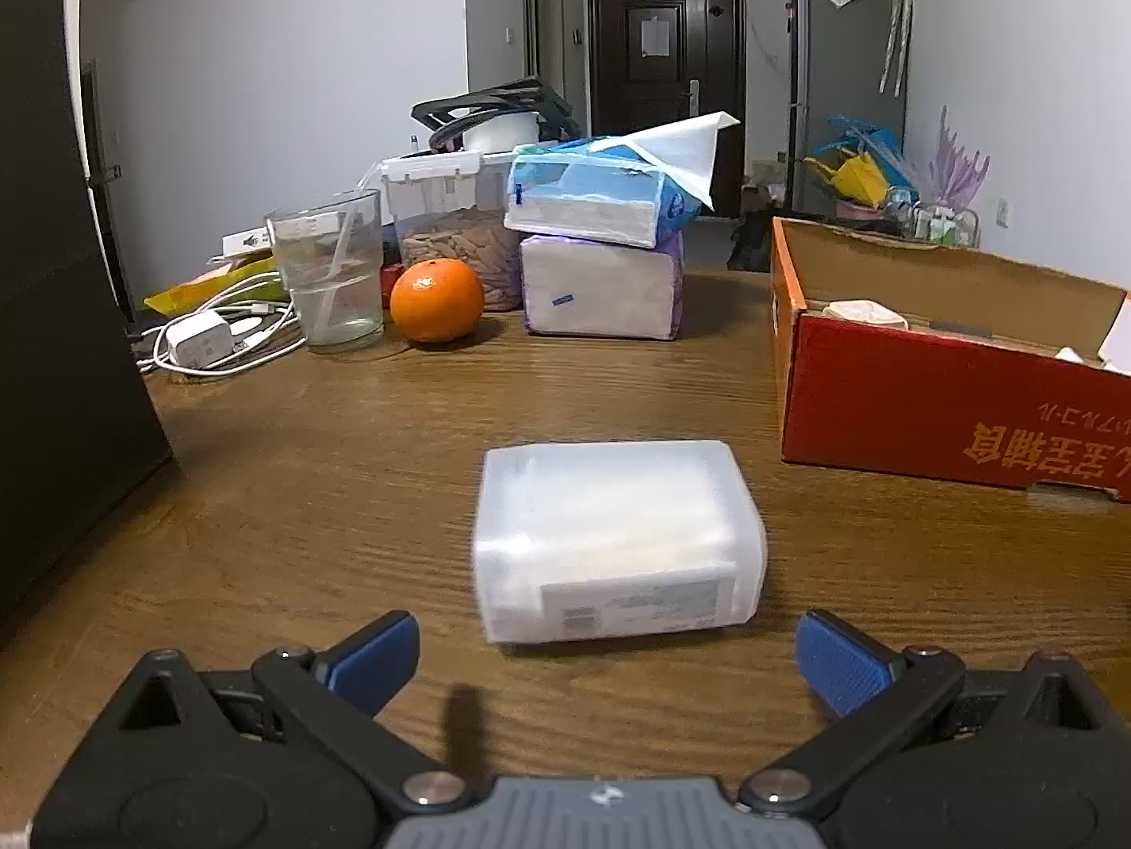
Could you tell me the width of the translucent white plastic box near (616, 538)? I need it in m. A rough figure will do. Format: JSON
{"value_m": 0.08}
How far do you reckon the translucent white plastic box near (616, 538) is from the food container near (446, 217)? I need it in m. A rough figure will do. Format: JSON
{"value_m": 0.34}
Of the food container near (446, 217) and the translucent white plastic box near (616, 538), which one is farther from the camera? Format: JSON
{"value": "food container"}
